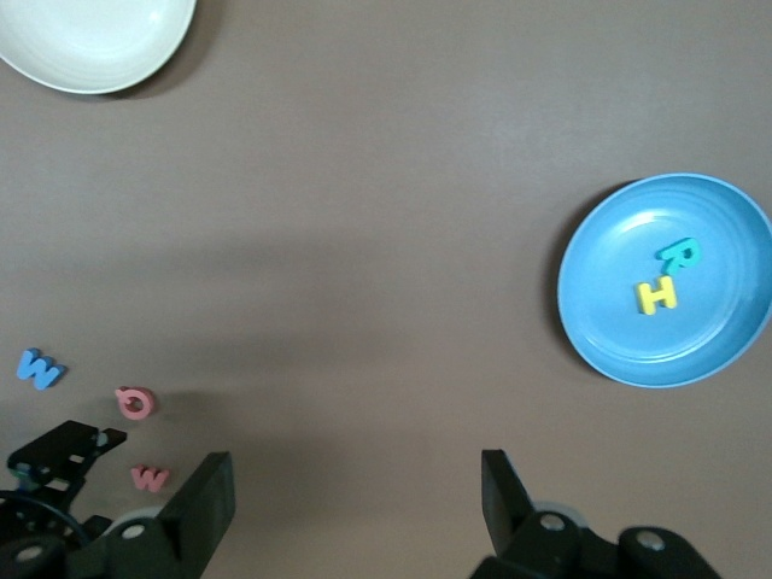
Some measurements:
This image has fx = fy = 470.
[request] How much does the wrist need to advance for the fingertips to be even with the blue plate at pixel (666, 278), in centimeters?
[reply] 26.9
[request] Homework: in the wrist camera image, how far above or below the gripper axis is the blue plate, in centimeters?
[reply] up 4.1
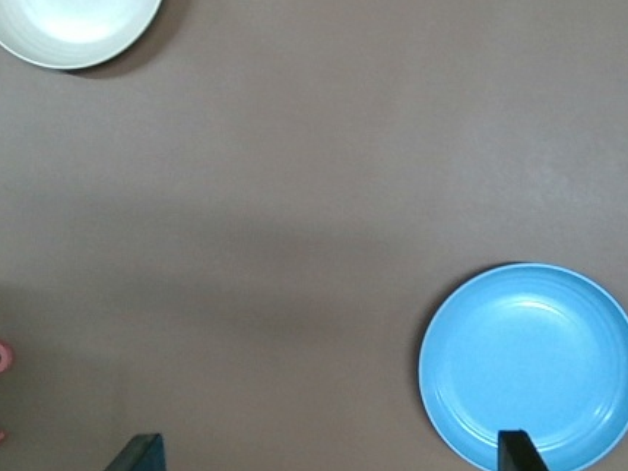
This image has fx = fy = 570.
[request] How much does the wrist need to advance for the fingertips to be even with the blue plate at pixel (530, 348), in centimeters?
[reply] 34.6
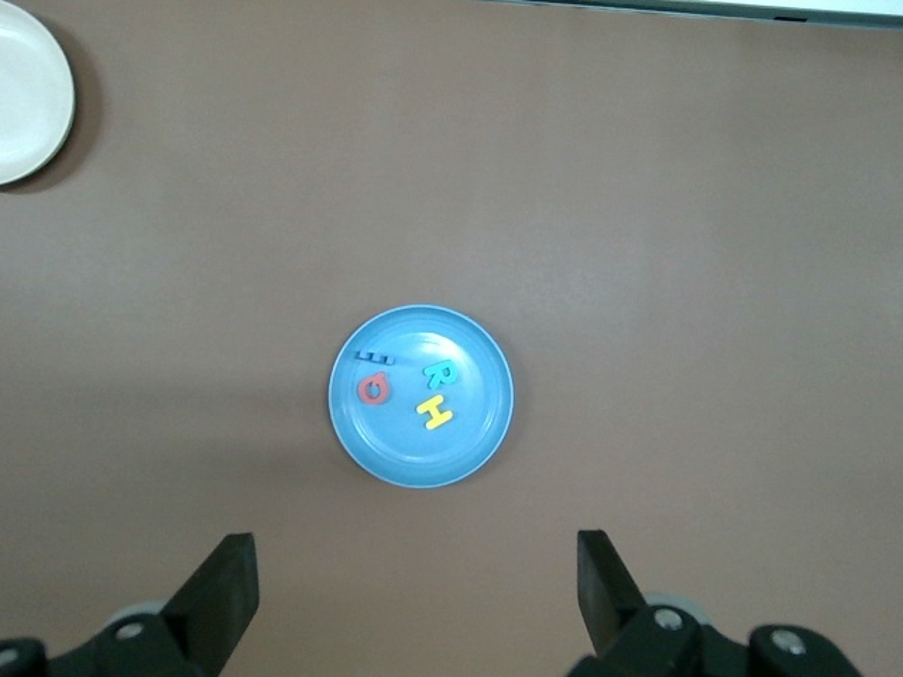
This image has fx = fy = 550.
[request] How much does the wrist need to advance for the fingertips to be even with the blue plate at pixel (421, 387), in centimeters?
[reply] 43.6
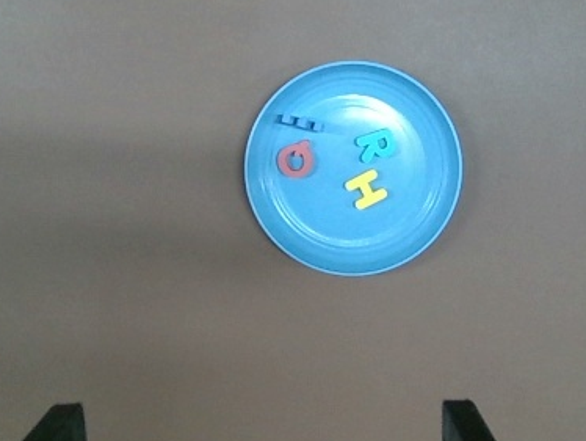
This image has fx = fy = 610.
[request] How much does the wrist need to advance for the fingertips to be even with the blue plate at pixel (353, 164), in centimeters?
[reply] 41.1
